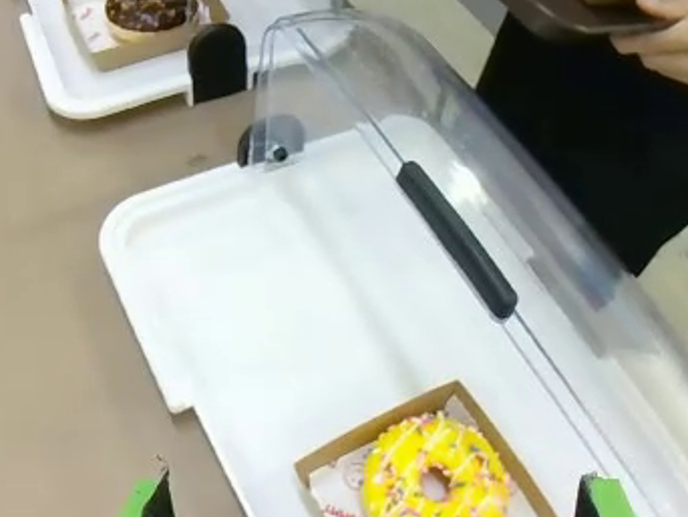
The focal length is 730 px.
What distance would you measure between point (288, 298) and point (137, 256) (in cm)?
11.8

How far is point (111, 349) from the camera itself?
0.501 metres

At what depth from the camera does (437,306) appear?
54.4 cm

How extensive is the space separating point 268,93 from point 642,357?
30.8cm

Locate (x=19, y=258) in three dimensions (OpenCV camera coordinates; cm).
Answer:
(-25.5, -0.2, 53.5)

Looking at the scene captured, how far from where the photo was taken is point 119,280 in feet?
1.658

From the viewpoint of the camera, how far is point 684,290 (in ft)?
5.685

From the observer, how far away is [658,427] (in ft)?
1.141

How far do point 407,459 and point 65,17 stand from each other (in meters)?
0.559

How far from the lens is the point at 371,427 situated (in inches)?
18.05

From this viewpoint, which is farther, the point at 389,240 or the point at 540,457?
the point at 389,240

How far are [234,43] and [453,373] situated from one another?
1.124 ft

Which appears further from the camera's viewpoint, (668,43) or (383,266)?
(383,266)

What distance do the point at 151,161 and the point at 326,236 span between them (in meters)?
0.168

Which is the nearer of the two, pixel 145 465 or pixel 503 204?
pixel 503 204

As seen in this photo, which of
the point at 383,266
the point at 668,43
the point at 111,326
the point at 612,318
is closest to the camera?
the point at 612,318

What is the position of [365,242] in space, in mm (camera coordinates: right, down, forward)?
(16, -13, 571)

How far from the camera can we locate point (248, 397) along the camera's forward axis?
0.483 m

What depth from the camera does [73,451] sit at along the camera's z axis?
45.3 centimetres

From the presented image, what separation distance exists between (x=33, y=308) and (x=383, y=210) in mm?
287

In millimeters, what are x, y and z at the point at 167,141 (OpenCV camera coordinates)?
(-154, -103, 621)

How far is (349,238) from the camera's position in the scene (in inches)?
22.46

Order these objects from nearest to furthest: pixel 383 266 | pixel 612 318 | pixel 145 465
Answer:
1. pixel 612 318
2. pixel 145 465
3. pixel 383 266
